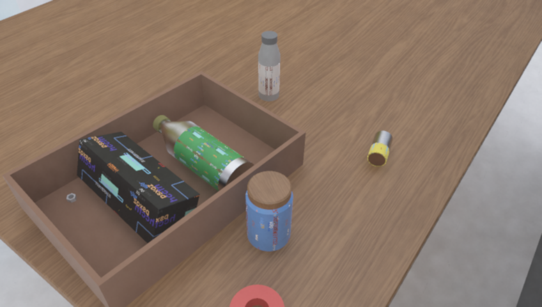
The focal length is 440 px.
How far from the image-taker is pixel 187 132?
0.718 meters

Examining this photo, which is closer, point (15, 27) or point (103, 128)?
point (103, 128)

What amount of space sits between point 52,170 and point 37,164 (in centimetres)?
2.8

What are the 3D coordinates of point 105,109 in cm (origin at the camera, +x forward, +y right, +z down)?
(87.4, -33.0, -8.9)

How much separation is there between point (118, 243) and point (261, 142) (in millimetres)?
304

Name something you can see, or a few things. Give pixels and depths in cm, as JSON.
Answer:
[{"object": "bottle", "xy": [269, 67], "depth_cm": 84.3}, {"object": "box", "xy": [134, 183], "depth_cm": 60.9}, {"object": "jar", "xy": [269, 210], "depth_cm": 57.2}]

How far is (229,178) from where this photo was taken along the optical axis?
2.167 ft

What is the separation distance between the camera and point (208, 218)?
61.8 cm

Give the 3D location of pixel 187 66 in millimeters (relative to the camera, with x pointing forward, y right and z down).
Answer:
(990, -189, -198)

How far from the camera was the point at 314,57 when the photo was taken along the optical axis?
102.4cm

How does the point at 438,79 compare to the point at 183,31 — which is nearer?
the point at 438,79

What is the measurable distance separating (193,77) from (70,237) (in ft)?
1.164

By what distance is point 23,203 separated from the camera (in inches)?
24.78

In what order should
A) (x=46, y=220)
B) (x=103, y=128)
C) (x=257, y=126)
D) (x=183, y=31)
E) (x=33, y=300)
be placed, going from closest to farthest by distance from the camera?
(x=46, y=220)
(x=103, y=128)
(x=257, y=126)
(x=183, y=31)
(x=33, y=300)

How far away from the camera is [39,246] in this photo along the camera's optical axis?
0.638 meters

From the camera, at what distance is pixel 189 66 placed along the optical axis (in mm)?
988

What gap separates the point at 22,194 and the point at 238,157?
309 mm

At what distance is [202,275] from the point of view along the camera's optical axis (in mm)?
607
